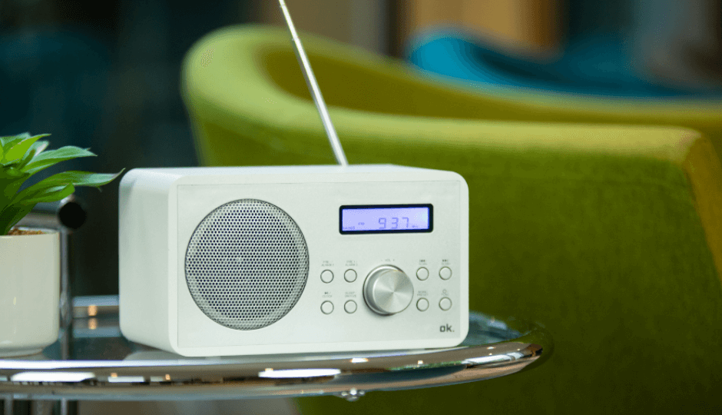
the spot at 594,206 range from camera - 1.04 m
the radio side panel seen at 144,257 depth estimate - 0.87 m
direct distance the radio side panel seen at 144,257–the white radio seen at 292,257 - 0.10 m
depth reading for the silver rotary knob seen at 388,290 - 0.87 m
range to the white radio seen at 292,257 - 0.87 m
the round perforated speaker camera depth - 0.87 m
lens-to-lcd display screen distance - 0.88 m
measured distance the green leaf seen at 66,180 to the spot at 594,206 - 0.43 m
